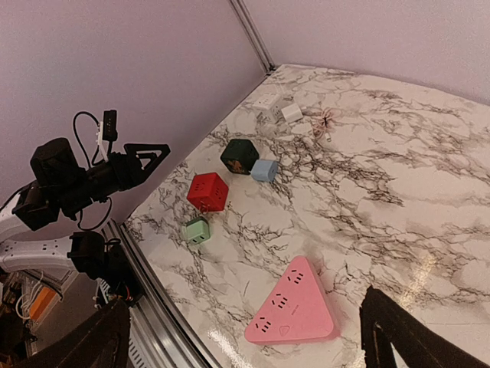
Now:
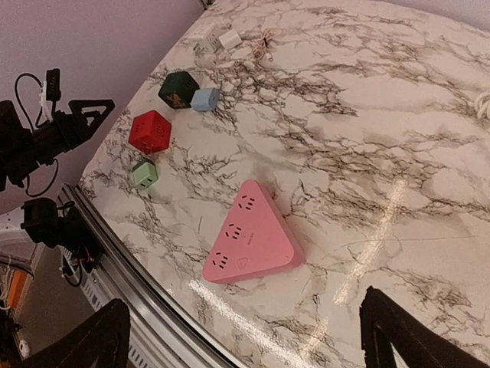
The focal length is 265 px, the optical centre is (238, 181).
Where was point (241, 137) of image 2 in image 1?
[295, 213]
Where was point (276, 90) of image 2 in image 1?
[331, 171]
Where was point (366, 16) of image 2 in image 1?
[419, 104]
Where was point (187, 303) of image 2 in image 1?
[222, 357]
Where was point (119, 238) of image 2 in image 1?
[161, 285]
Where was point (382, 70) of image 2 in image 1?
[429, 162]
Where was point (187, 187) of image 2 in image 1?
[238, 251]
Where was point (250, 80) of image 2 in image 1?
[308, 158]
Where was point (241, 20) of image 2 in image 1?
[302, 93]
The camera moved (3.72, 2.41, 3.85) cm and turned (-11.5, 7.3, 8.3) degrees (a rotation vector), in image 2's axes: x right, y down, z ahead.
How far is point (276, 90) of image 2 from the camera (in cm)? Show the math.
Same point in image 1: (331, 171)
Lens distortion: too large to triangulate
Depth ≈ 44.5 cm
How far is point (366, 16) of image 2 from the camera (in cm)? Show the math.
Same point in image 1: (419, 104)
Lens distortion: too large to triangulate
Depth ≈ 42.4 cm
